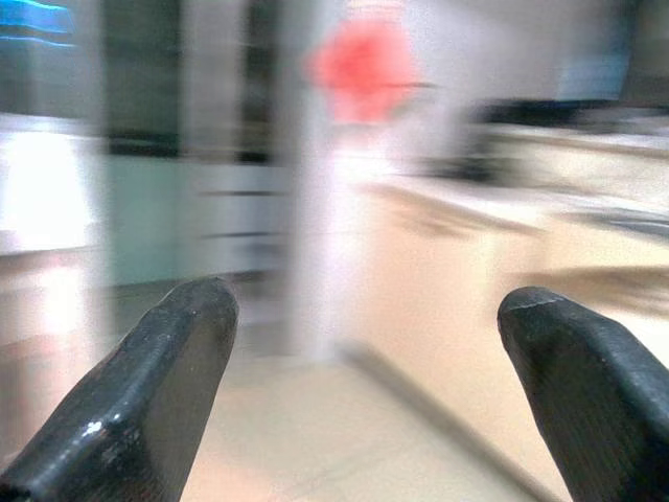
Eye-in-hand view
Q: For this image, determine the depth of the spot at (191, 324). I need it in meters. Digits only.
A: 0.078
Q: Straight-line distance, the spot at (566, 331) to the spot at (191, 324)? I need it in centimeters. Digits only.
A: 6.8
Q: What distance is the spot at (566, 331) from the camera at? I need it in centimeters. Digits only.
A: 7.7
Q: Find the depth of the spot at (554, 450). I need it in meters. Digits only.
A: 0.081
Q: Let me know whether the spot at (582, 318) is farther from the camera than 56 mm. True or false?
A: True.
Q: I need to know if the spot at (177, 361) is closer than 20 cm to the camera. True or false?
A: True.
